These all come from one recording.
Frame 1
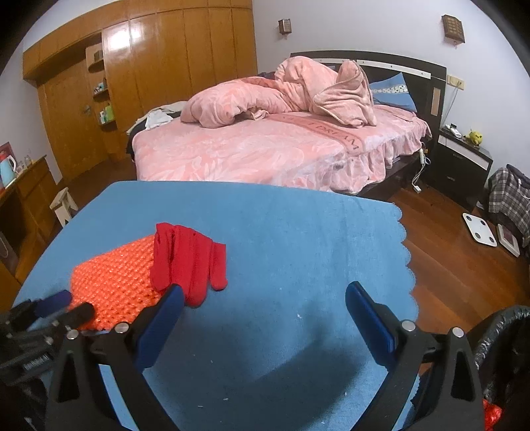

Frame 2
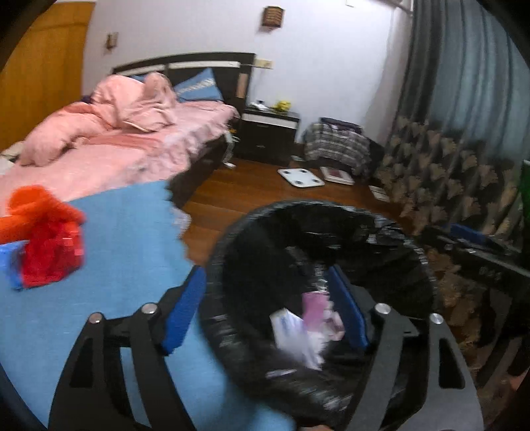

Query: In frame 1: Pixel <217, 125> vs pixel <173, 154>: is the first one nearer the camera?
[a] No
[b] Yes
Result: [a]
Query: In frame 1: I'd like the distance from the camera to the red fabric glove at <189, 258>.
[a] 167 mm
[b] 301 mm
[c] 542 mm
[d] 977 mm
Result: [a]
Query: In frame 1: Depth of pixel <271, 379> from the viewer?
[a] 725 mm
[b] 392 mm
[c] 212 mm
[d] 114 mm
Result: [d]
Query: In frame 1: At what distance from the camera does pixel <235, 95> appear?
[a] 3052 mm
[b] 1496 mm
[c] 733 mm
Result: [c]
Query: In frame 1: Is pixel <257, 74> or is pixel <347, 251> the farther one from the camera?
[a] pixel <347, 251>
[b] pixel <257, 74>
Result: [b]
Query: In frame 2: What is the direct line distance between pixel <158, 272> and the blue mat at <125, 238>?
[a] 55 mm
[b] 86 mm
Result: [b]
